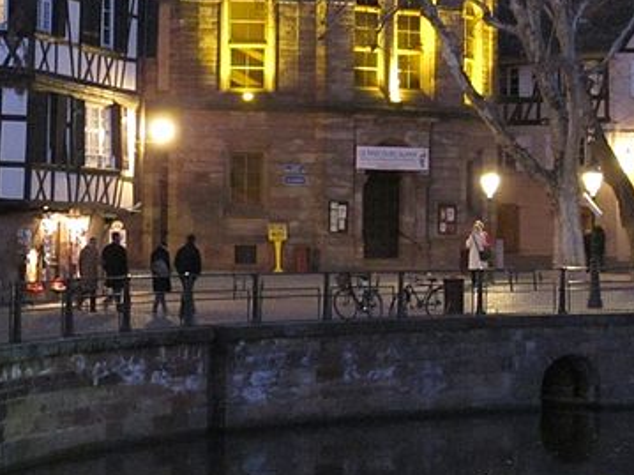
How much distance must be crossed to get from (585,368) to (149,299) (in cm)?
796

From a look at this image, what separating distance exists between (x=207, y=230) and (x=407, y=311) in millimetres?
13534

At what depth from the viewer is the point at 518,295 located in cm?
3633

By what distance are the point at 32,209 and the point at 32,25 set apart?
127 inches

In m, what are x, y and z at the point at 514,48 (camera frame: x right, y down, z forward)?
(5.63, -5.39, 58.69)

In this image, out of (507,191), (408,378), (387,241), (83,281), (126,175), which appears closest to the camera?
(83,281)

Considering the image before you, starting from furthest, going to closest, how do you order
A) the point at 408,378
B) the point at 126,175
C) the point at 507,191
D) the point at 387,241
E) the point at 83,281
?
the point at 507,191 > the point at 387,241 > the point at 126,175 > the point at 408,378 > the point at 83,281

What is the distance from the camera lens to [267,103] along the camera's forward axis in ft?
153

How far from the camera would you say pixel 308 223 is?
46755 millimetres

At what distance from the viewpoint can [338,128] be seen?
4696cm

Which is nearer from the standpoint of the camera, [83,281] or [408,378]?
[83,281]

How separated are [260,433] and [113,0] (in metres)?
11.9

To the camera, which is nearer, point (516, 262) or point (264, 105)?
point (264, 105)

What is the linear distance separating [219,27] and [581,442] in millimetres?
17755

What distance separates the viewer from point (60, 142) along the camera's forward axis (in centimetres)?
3656

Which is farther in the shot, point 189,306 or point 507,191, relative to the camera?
point 507,191

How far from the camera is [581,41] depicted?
57.1 meters

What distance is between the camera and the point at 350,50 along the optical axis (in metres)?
47.3

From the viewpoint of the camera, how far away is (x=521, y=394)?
34.7m

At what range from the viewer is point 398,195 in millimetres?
48415

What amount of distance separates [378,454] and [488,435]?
3.13 meters

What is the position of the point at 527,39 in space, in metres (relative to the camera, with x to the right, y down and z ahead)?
(3.74, -3.52, 36.66)

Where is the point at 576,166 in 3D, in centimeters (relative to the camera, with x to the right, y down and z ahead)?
(462, -127, 3687)
